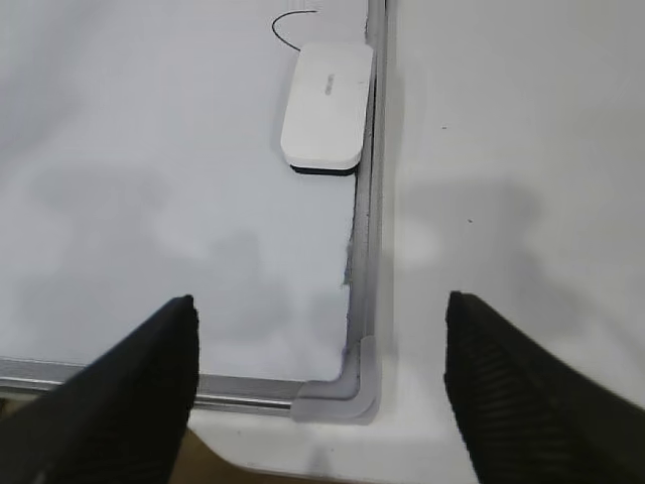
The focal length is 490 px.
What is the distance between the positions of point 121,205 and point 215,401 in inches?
6.53

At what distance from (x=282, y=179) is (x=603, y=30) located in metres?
0.348

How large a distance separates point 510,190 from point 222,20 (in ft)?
1.060

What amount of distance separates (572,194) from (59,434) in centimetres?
38.1

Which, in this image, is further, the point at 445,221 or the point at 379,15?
the point at 379,15

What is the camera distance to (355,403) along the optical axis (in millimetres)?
292

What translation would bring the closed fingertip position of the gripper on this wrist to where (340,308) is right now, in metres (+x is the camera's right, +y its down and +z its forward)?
(0.011, 0.028, 0.192)

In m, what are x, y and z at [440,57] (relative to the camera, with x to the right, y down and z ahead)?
(0.108, -0.154, 0.462)

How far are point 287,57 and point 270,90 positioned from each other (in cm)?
4.5

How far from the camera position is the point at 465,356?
0.106 m

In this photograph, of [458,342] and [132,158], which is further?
[132,158]

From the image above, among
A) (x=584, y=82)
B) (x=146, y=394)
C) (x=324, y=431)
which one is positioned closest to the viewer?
(x=146, y=394)

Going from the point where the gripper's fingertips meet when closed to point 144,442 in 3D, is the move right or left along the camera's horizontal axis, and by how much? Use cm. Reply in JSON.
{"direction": "left", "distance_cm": 3.1}

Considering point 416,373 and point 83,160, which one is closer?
point 416,373

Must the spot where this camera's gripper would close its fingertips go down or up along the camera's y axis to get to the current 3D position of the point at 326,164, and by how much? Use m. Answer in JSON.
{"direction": "up", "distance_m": 0.069}

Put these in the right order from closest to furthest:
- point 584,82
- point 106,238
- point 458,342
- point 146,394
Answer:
point 146,394 < point 458,342 < point 106,238 < point 584,82

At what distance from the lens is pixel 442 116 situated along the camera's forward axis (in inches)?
16.58

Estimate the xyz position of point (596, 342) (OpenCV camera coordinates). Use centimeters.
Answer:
(16.9, 7.4, 31.0)

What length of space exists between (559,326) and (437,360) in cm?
8.2

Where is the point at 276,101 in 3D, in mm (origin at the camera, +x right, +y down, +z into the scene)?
(-42, -106, 429)

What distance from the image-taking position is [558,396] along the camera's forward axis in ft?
0.249

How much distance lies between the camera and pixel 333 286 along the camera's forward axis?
322 mm

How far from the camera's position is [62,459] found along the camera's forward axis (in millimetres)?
61

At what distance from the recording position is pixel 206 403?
0.291 m

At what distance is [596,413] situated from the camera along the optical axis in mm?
71

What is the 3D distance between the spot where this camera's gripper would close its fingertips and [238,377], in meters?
0.191

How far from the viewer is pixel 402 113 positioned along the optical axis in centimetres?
42.4
